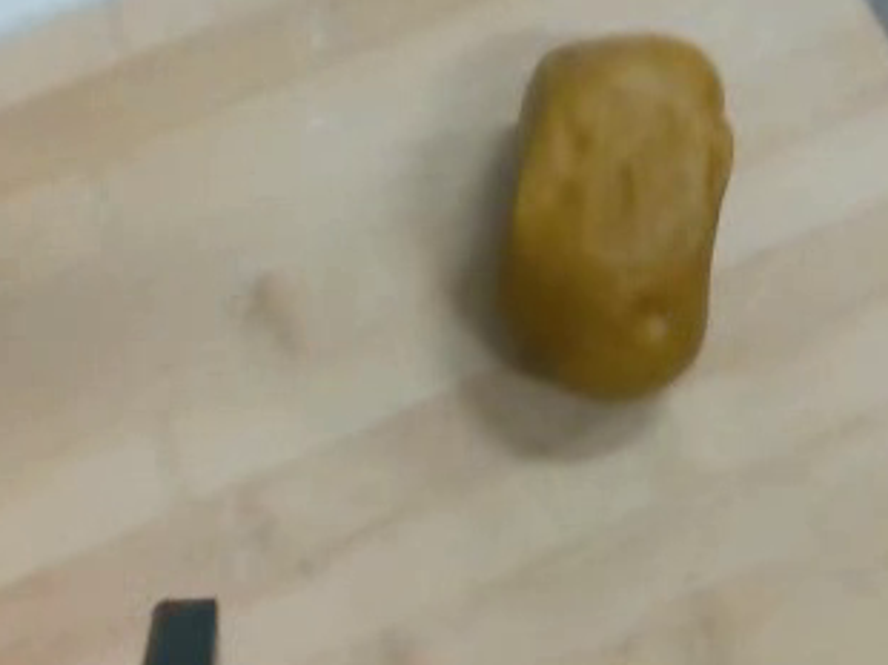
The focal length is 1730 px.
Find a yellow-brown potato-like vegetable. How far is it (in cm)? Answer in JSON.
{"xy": [628, 139], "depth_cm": 42.7}
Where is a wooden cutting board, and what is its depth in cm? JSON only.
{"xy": [150, 256], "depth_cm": 46.5}
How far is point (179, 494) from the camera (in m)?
0.44
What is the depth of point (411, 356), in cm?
45.8
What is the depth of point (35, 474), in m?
0.44
